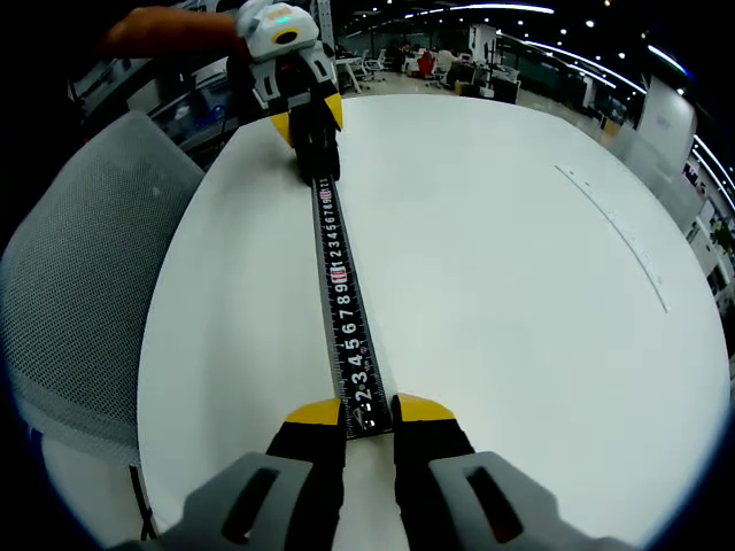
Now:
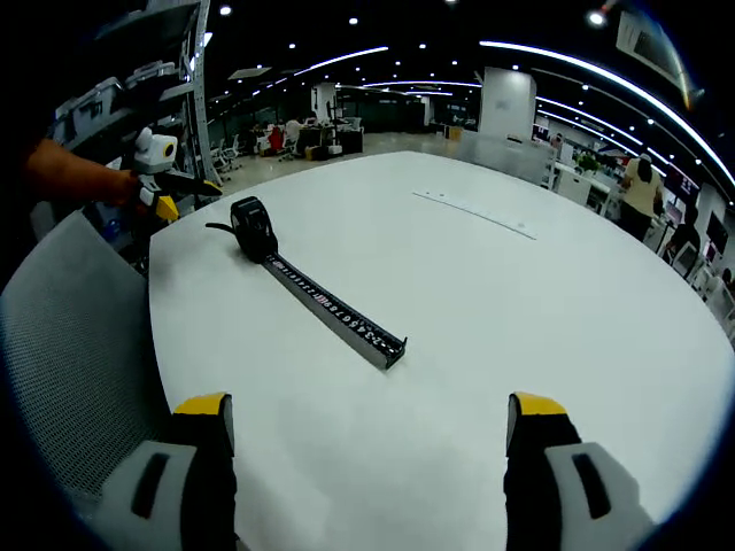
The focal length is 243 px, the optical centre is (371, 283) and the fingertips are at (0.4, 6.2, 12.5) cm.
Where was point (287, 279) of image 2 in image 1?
[320, 221]
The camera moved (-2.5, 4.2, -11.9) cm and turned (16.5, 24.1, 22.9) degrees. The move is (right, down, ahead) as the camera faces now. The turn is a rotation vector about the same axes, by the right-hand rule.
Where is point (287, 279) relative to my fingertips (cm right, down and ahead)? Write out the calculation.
Match in image 1: (320, 221)
Lens distortion: small
Corrected for the turn = (320, 221) rotated by (-16.5, -24.1, -22.9) degrees = (189, 339)
Disparity in x = 189 - 287 = -98 px
Pixels from centre = 189 - 371 = -182 px
Depth = (focal length * move right - pixels from centre * move ahead) / disparity = (243 * (-2.5) - (-182) * (-11.9)) / (-98) = (-607.5 - 2165.8) / (-98) = -2773.3 / (-98) = 28.3 cm
Right of the camera ~ -10.2 cm
Down from the camera ~ -0.5 cm
Offset = (right, down, depth) - fingertips = (-10.2, -0.5, 28.3) - (0.4, 6.2, 12.5) = (-10.6, -6.7, 15.8) cm
Is that point where the fingertips would close? no
